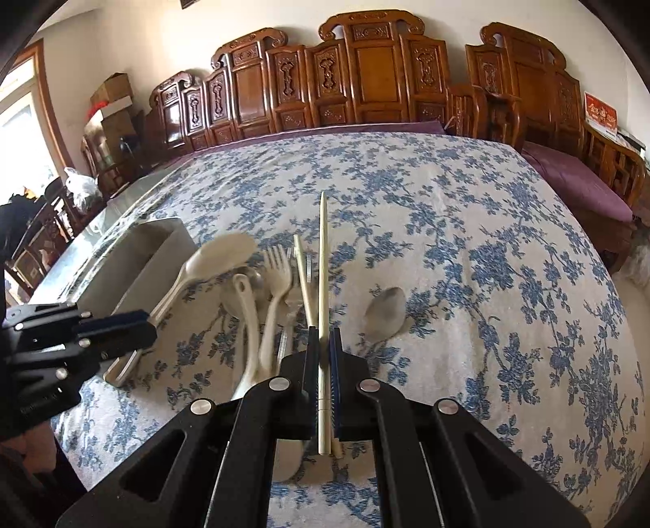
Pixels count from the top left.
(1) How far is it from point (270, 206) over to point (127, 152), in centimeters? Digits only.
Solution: 186.0
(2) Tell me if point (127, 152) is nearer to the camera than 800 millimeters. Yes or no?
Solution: no
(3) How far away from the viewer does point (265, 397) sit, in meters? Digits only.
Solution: 0.072
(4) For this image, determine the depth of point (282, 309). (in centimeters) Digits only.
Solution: 21.3
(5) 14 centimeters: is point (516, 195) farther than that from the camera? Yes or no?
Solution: yes
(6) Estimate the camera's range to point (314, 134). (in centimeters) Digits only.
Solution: 100.3
